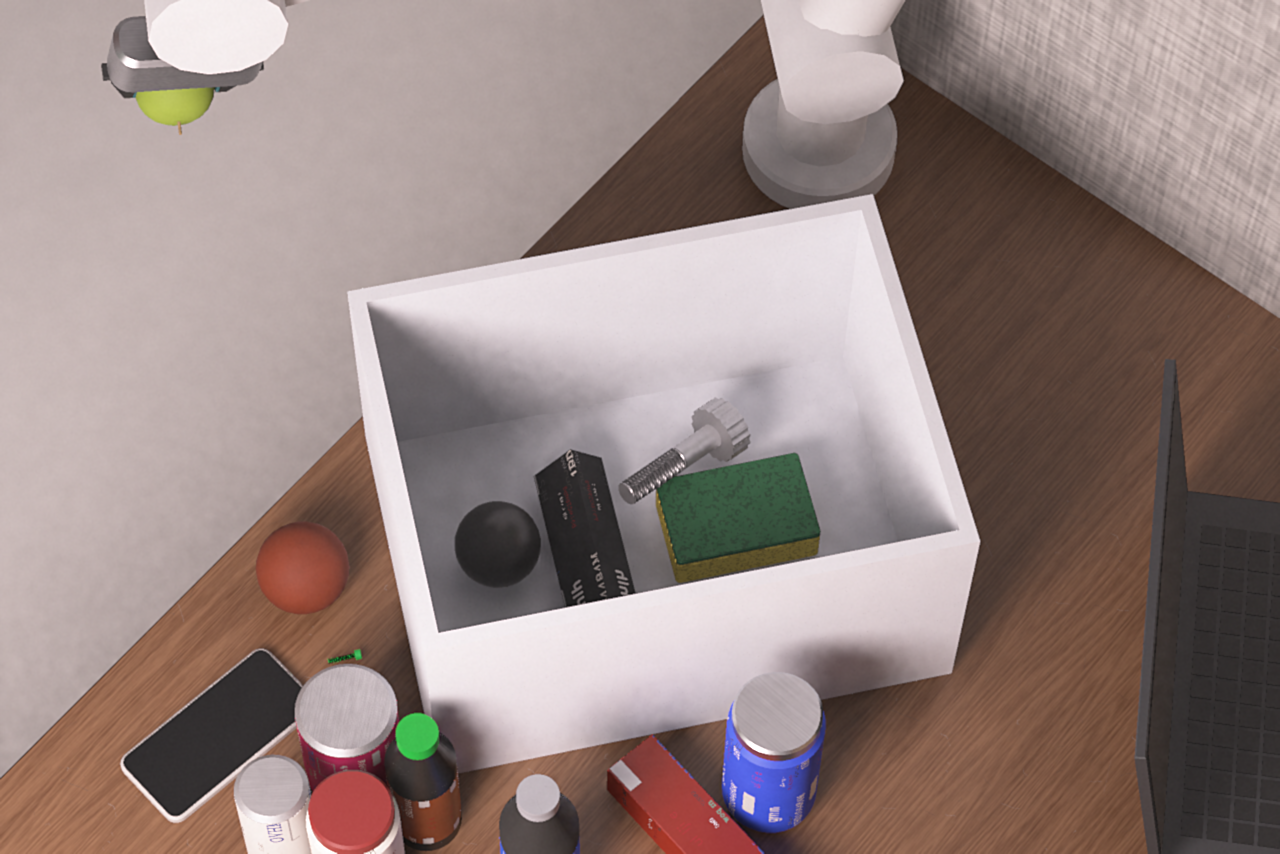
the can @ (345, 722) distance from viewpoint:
2.41 metres.
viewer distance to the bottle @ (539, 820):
2.32 metres.
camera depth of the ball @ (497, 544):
2.53 metres.
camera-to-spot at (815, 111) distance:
2.64 metres.
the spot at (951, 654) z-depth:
2.53 metres.
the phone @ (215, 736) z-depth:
2.52 metres.
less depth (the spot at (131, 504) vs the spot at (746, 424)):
The spot at (746, 424).
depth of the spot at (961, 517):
2.38 metres.
